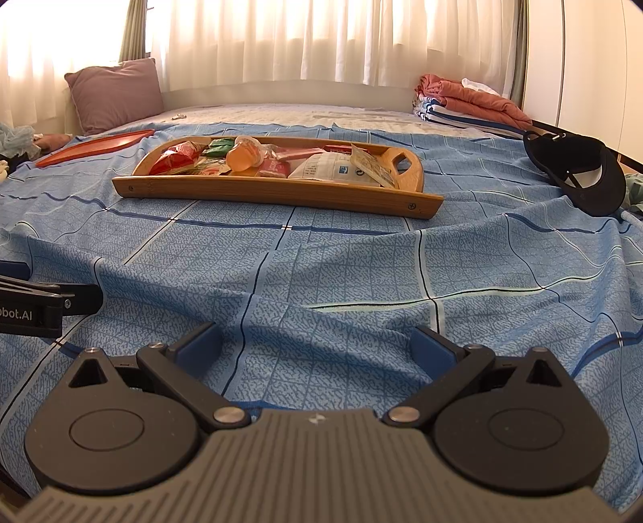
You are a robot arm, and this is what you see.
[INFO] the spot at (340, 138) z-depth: 55.7 cm
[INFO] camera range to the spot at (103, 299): 15.1 cm
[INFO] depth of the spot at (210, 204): 29.0 cm
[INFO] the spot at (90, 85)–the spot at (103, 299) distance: 151.0 cm
